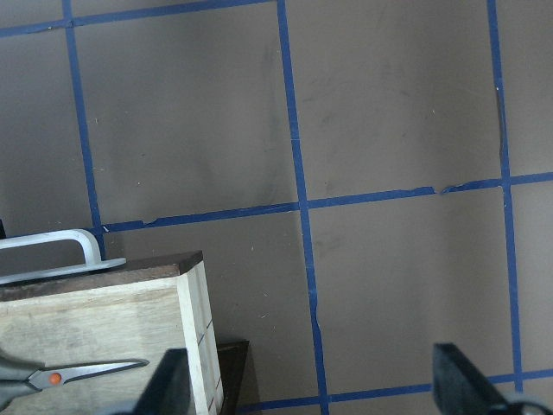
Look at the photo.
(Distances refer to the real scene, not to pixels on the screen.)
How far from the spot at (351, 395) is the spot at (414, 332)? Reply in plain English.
Best guess: 10.9 centimeters.
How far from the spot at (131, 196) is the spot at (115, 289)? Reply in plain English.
Best guess: 17.5 centimeters.
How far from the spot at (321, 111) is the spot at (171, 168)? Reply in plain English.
Best guess: 18.6 centimeters.
